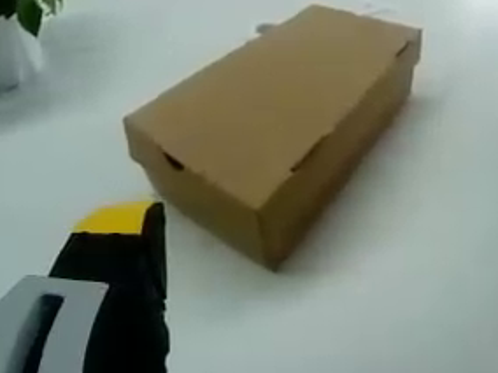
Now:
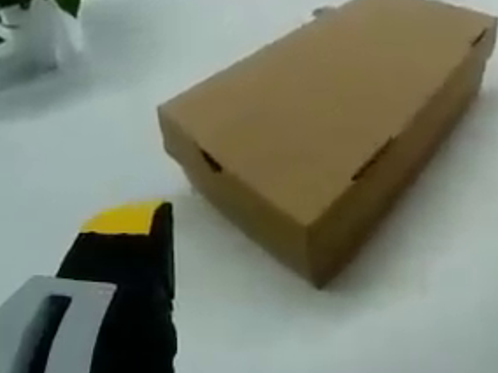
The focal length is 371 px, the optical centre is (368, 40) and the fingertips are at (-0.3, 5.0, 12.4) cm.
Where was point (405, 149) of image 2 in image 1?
[338, 147]
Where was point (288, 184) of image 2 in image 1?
[240, 178]
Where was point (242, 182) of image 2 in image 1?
[201, 177]
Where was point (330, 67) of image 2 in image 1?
[271, 79]
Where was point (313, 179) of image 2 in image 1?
[261, 173]
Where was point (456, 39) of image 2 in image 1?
[382, 51]
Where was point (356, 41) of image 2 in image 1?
[295, 55]
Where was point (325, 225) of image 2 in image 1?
[272, 210]
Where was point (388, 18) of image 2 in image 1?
[323, 34]
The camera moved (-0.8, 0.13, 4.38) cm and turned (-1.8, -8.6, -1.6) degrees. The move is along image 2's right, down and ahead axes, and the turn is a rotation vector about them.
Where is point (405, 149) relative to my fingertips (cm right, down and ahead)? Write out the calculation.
In image 1: (338, 147)
Lens distortion: small
Without the rotation = (338, 147) rotated by (1.8, 8.6, 1.6) degrees = (391, 134)
Disparity in y = 134 − 149 = -15 px
Pixels from centre = 134 − 40 = 94 px
Depth = (focal length × move down − pixels from centre × move ahead) / disparity = (371 × 0.13 − 94 × 4.38) / (-15) = (48.23 − 411.72) / (-15) = -363.49 / (-15) = 24.2 cm
Right of the camera ≈ 2.6 cm
Down from the camera ≈ 7.4 cm
Offset = (right, down, depth) − fingertips = (2.6, 7.4, 24.2) − (-0.3, 5.0, 12.4) = (2.9, 2.4, 11.8) cm
Between the fingers? no
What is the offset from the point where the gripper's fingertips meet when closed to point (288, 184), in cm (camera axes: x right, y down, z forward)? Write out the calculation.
In image 1: (240, 178)
Lens distortion: too large to triangulate
Depth ≈ 18.8 cm
Right of the camera ≈ -4.3 cm
Down from the camera ≈ 7.8 cm
Offset = (right, down, depth) − fingertips = (-4.3, 7.8, 18.8) − (-0.3, 5.0, 12.4) = (-4.0, 2.8, 6.4) cm
Between the fingers? no
